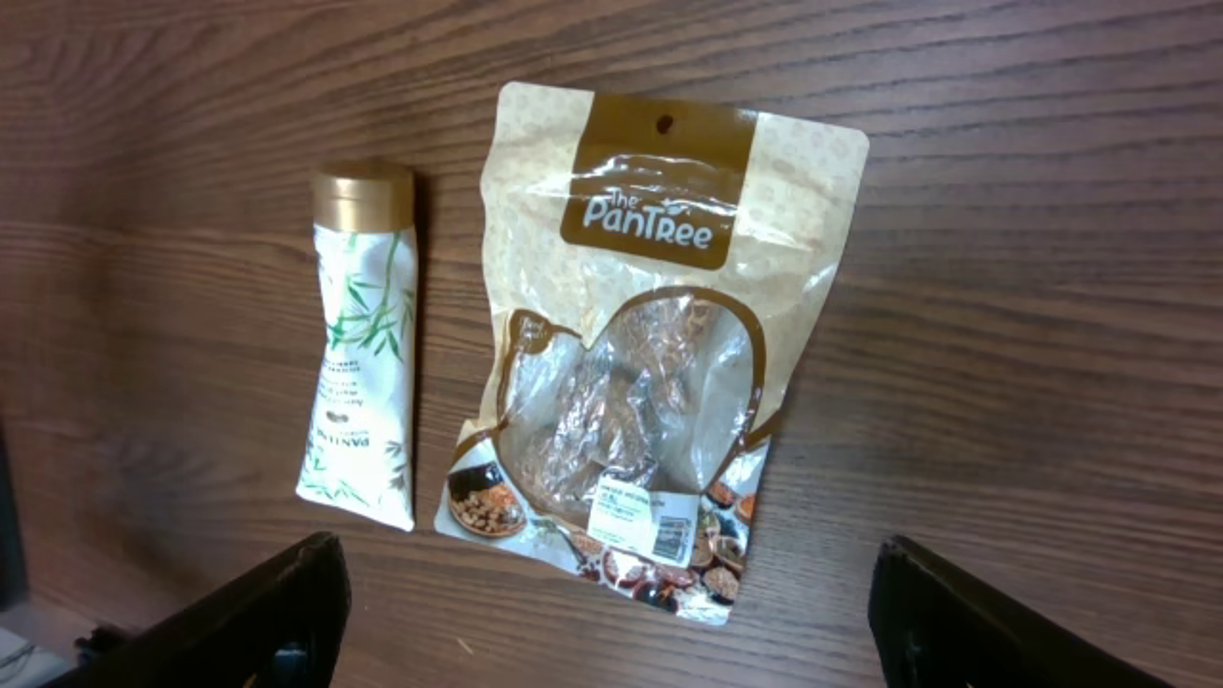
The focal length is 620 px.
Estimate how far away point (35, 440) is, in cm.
53.4
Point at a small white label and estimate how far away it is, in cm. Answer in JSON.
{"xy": [643, 522], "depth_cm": 28.4}
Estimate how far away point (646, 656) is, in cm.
33.5
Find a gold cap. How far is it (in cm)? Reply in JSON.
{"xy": [364, 188], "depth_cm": 28.7}
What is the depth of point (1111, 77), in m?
0.208
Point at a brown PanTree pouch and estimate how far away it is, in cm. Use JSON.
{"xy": [669, 203], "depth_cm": 25.3}
